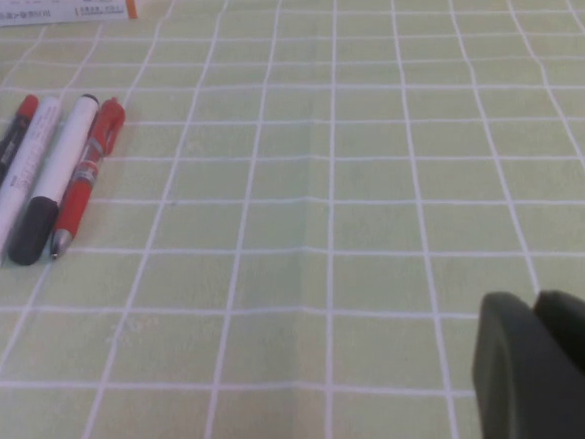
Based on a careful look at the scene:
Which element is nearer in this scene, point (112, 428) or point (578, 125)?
point (112, 428)

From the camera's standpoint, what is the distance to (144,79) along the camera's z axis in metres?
0.447

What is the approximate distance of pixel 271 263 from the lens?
0.302 metres

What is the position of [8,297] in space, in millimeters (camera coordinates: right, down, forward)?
(-137, 38, 295)

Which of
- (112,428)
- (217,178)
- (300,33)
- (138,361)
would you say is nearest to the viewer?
(112,428)

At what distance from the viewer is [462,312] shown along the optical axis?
0.898 feet

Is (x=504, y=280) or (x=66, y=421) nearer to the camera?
(x=66, y=421)

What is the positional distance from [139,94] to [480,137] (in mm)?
233

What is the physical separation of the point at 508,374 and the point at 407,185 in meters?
0.251

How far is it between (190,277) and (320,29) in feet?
0.915

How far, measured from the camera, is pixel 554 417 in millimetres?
68

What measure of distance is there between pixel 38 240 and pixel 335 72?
0.239 metres

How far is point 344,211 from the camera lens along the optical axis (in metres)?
0.329

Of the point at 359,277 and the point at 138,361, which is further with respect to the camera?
the point at 359,277

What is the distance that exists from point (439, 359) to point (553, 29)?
0.333 meters

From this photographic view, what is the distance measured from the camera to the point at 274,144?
38.0 cm

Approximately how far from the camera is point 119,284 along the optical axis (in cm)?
29.7

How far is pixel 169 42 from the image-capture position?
0.491 metres

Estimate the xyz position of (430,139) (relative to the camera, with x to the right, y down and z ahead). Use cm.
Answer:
(8.5, -5.0, 37.6)

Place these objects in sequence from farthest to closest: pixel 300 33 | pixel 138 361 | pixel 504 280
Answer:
pixel 300 33
pixel 504 280
pixel 138 361

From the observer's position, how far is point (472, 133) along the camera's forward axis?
0.379m

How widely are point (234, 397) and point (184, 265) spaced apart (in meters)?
0.082

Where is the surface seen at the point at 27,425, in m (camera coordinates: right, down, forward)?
(-0.106, 0.083, 0.243)
